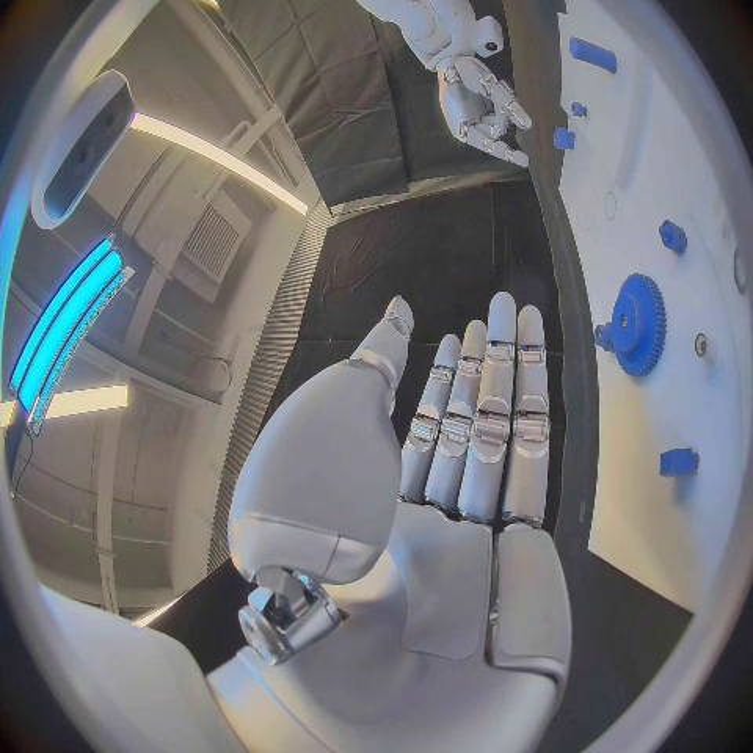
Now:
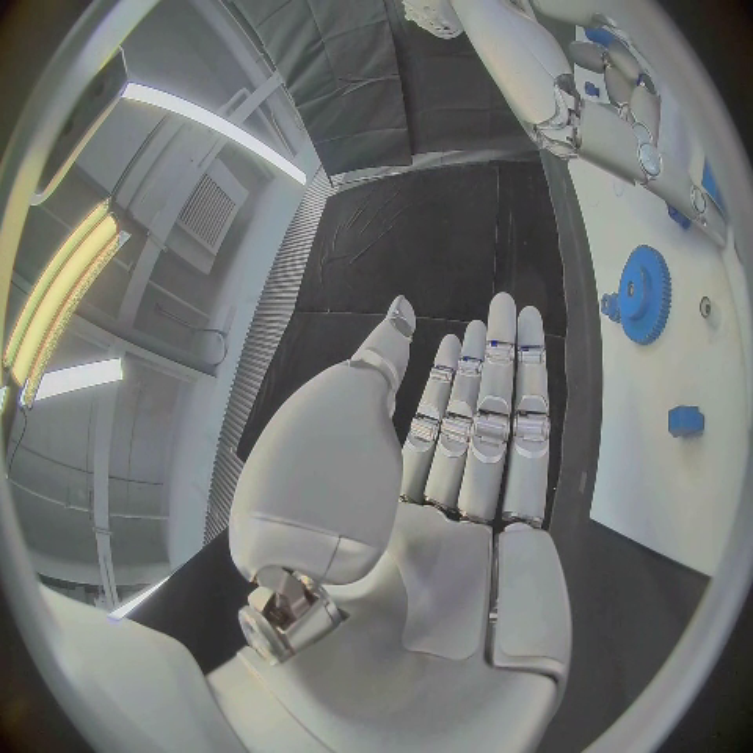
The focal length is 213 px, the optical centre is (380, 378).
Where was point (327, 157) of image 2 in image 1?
[326, 188]
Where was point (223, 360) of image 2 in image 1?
[228, 387]
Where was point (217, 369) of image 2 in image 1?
[222, 397]
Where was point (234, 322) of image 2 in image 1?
[238, 350]
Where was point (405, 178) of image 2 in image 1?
[402, 205]
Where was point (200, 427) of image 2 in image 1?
[204, 454]
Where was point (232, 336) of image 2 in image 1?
[237, 364]
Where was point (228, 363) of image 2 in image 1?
[232, 391]
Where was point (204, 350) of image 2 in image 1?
[209, 378]
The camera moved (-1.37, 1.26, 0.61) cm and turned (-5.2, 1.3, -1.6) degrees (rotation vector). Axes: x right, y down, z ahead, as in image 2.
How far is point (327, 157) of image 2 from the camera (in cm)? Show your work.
Match in image 1: (326, 188)
Lens distortion: too large to triangulate
Depth by eye ≈ 109.2 cm
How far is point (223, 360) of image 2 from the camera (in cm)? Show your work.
Match in image 1: (228, 387)
Lens distortion: too large to triangulate
Depth by eye ≈ 155.3 cm
